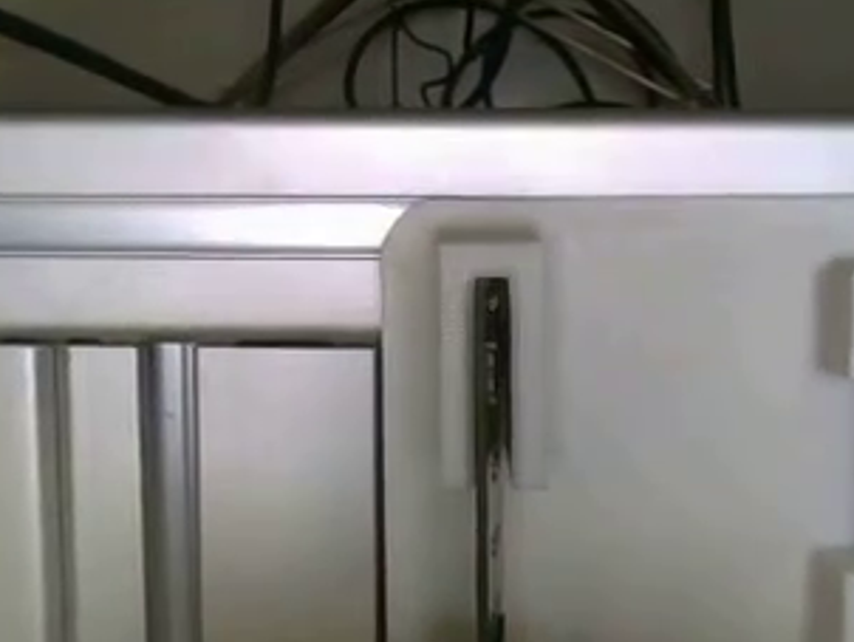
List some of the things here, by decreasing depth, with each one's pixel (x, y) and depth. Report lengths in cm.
1. black cable: [439, 91], 95.5 cm
2. white plastic holder: [516, 255], 15.5 cm

